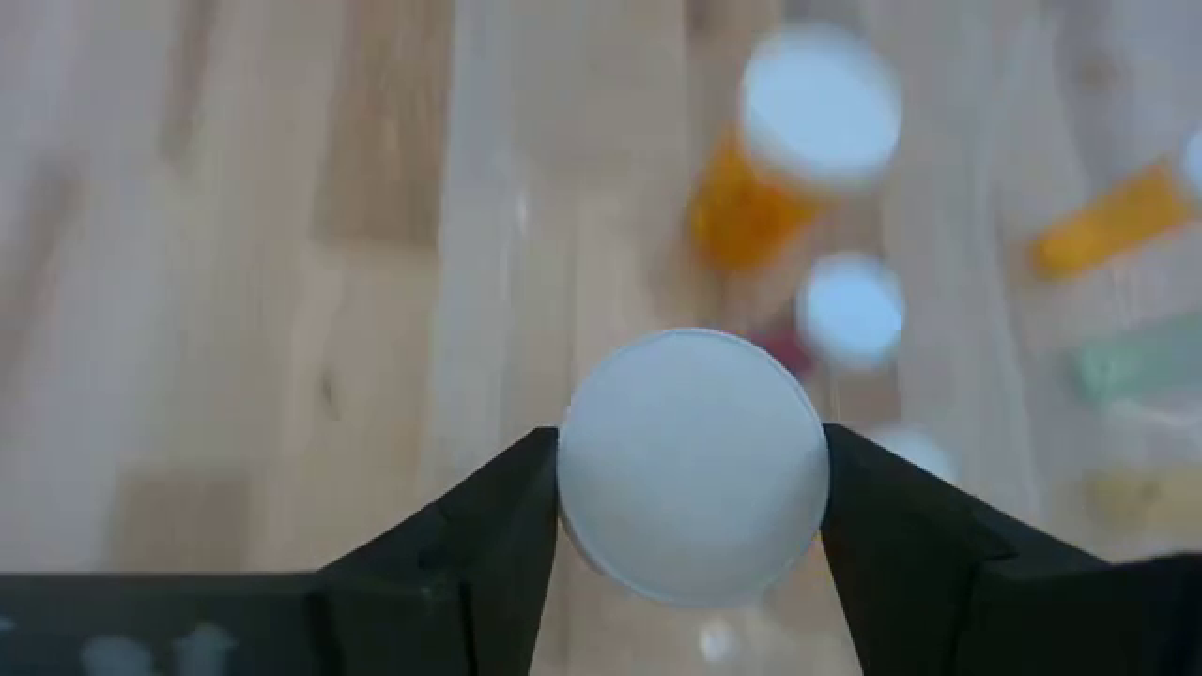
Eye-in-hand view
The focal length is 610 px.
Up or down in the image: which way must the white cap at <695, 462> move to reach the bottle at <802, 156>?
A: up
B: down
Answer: A: up
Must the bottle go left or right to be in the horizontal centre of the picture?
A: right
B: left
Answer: B: left
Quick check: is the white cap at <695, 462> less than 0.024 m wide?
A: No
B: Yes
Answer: A: No
